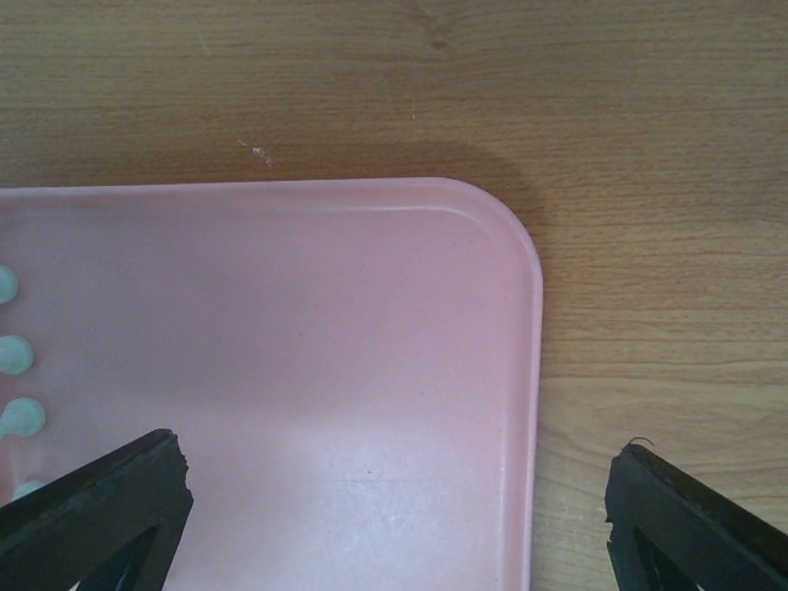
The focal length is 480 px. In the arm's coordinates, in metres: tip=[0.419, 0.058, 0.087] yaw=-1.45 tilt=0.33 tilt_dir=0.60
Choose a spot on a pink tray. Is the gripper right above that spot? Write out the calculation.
Pink tray: at (333, 337)
Where the gripper would land: (433, 359)
Gap right in the picture ≈ -0.035 m
Gap up in the picture ≈ 0.006 m
Picture right, in the arm's axes = (cos(yaw), sin(yaw)) = (cos(-1.45), sin(-1.45)) = (0.121, -0.993)
Picture up, in the arm's axes = (-sin(yaw), cos(yaw)) = (0.993, 0.121)
Move = gap right · picture right + gap up · picture up = -0.035 · (0.121, -0.993) + 0.006 · (0.993, 0.121) = (0.002, 0.035) m
New position = tip + move = (0.419, 0.058) + (0.002, 0.035) = (0.421, 0.093) m
Length of the move = √(0.002² + 0.035²) = 0.035 m
Lined up (within 0.02 m)? 0.035 ≥ 0.02, so no
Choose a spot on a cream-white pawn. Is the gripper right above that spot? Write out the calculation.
Cream-white pawn: at (22, 418)
Where the gripper would land: (433, 359)
Gap right in the picture ≈ -0.162 m
Gap up in the picture ≈ -0.031 m
Picture right, in the arm's axes = (cos(yaw), sin(yaw)) = (cos(-1.45), sin(-1.45)) = (0.121, -0.993)
Picture up, in the arm's axes = (-sin(yaw), cos(yaw)) = (0.993, 0.121)
Move = gap right · picture right + gap up · picture up = -0.162 · (0.121, -0.993) + (-0.031) · (0.993, 0.121) = (-0.050, 0.157) m
New position = tip + move = (0.419, 0.058) + (-0.050, 0.157) = (0.369, 0.215) m
Length of the move = √((-0.050)² + 0.157²) = 0.165 m
Lined up (within 0.02 m)? 0.165 ≥ 0.02, so no
